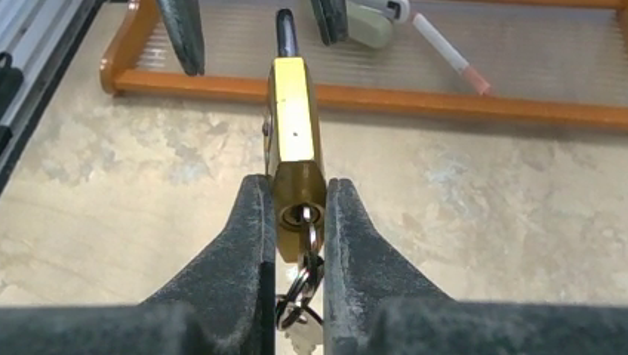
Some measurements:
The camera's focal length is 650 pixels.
Between pixel 562,262 and pixel 221,293, the one more in the foreground is pixel 221,293.
The distance from the camera to pixel 120,290 comes out to 46 centimetres.
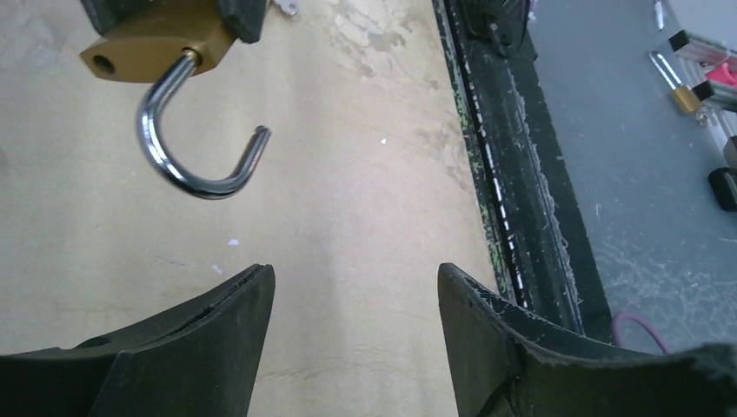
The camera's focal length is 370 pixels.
Between pixel 326,301 and pixel 408,71, the one more in the foreground is pixel 326,301.
The distance from the camera to pixel 353,116 comes out to 35 centimetres.
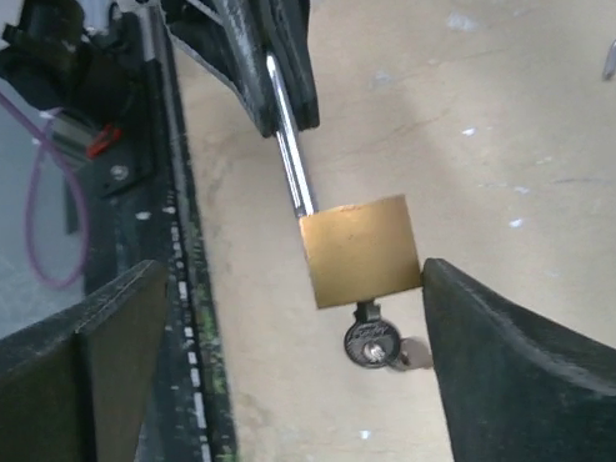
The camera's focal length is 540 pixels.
Between pixel 119,35 and pixel 357,456, the one more in the foreground is pixel 357,456.
The distance from the camera to pixel 248,180 comes out to 45 centimetres.
